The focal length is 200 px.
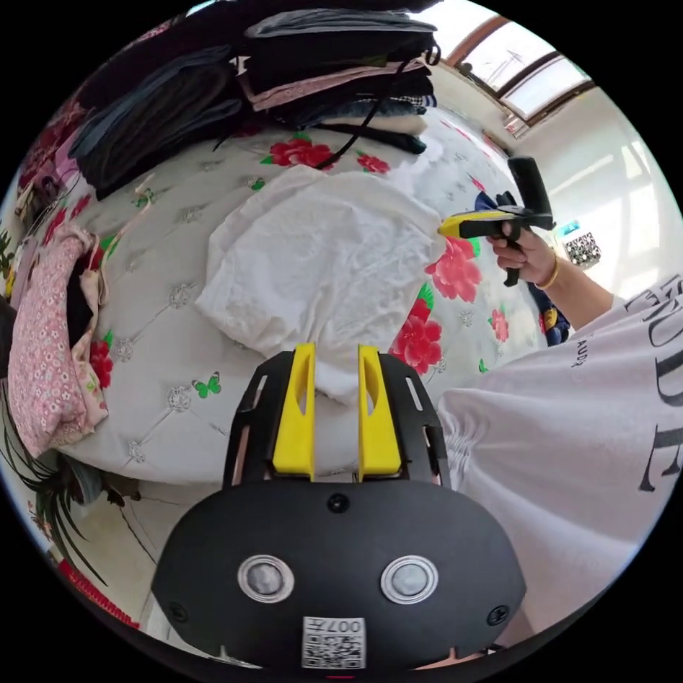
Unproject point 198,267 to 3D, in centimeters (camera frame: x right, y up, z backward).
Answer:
(-27.9, 14.6, -32.5)

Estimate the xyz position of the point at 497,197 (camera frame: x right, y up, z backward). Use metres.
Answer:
(0.850, 0.792, -0.739)

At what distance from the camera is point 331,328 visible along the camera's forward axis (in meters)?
0.32

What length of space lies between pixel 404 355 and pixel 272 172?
1.841 feet

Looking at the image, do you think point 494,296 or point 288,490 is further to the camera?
point 494,296

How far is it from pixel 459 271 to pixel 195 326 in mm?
649

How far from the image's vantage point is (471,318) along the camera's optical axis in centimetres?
48.4

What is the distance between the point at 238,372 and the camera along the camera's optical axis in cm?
32.0

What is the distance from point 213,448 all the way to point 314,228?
425 mm

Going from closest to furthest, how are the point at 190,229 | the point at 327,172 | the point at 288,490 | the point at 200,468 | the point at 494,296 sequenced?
the point at 288,490, the point at 200,468, the point at 190,229, the point at 327,172, the point at 494,296

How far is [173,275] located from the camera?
0.31 m

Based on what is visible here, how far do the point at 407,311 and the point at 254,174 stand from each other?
0.51 meters

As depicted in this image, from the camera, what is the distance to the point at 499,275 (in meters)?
0.57

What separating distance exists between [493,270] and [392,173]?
0.47m

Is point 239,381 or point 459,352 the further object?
point 459,352

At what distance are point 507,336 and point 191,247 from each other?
89.0cm

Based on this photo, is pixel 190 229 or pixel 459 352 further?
pixel 459 352

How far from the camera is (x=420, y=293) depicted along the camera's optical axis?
44.5 centimetres

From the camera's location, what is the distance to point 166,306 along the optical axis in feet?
0.98

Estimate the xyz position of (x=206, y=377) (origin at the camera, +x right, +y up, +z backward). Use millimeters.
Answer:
(-233, -61, -302)

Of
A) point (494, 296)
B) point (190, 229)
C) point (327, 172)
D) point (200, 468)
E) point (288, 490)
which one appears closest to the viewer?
point (288, 490)

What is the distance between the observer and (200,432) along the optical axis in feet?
0.91

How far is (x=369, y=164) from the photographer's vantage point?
496mm
